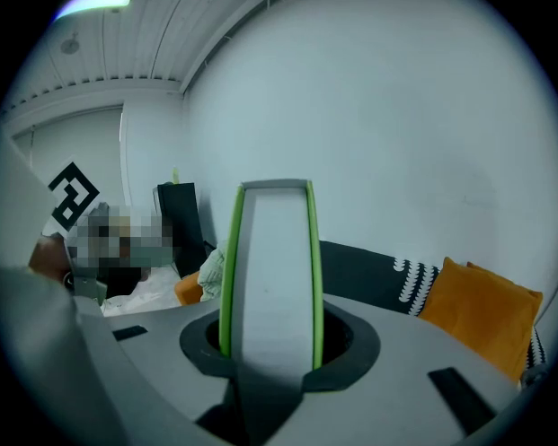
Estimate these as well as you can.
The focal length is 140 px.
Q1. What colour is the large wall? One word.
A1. White

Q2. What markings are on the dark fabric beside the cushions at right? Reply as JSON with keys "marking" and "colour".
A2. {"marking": "rows of short stripes", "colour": "white"}

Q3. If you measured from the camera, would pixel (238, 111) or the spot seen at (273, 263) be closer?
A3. The spot seen at (273, 263).

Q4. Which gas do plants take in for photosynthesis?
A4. Carbon dioxide

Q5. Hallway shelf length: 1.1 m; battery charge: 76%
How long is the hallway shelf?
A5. The hallway shelf is 1.1 m long.

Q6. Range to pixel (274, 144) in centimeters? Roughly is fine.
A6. 77 centimetres.

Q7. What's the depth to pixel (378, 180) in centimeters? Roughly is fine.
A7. 46 centimetres.

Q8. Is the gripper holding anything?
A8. It seems to have a pale grey, upright rectangular object with green edges in front of it, but it isn't clear whether it is gripping it.

